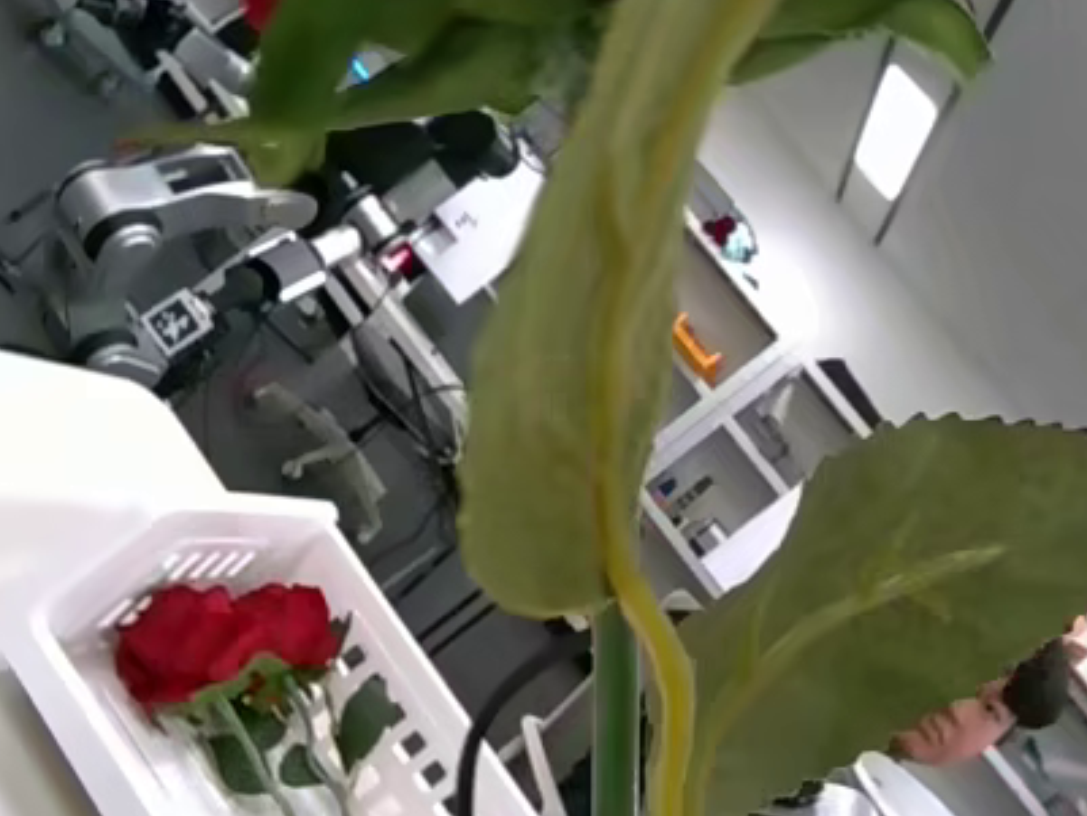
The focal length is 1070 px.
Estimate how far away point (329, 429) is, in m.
3.737
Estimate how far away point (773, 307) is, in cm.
587.6
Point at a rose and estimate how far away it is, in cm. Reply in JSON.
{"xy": [180, 641], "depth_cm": 60.8}
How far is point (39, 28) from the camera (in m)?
4.704
